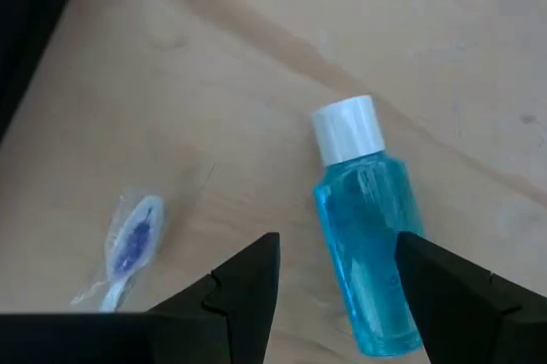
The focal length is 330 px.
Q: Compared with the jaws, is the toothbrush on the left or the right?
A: Hmm, left.
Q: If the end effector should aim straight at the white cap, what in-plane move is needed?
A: 0.004 m to the right and 0.037 m up should do it.
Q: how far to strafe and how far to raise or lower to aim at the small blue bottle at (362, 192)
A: About 0.010 m to the right and 0.013 m up.
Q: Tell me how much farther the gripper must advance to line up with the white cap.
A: 0.024 m along the approach axis.
